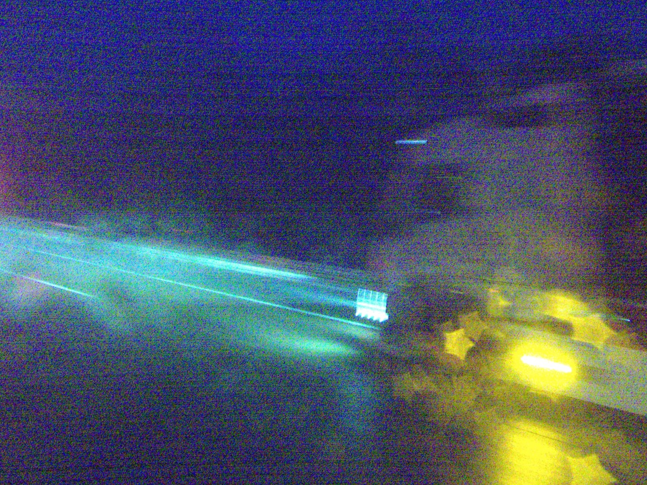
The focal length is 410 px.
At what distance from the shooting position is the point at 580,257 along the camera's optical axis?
493cm

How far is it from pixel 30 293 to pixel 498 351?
27.4ft

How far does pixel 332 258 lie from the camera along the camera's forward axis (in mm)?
26077

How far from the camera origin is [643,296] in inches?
202

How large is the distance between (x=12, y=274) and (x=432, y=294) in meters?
10.2

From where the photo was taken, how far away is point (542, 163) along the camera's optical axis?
5237 mm

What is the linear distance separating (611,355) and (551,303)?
77cm

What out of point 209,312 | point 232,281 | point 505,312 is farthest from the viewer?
point 232,281

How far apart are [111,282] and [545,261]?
33.1 ft

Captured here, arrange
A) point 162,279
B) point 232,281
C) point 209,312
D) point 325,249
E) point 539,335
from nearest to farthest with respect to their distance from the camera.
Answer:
1. point 539,335
2. point 209,312
3. point 162,279
4. point 232,281
5. point 325,249

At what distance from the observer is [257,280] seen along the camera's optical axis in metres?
15.4

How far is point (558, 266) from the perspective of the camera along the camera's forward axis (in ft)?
16.5

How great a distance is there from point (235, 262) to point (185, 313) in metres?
7.83

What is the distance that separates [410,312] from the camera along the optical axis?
19.1 feet

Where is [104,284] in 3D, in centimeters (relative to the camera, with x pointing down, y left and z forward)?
(104, 558, 1031)

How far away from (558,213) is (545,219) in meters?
0.16

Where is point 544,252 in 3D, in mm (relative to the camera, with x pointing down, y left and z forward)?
(118, -2679, 5102)

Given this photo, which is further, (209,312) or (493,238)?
(209,312)

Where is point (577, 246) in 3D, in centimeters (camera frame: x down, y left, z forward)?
(5, -300, 497)

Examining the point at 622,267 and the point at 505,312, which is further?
the point at 505,312

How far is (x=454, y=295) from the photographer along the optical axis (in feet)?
18.3

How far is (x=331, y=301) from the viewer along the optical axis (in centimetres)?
1374
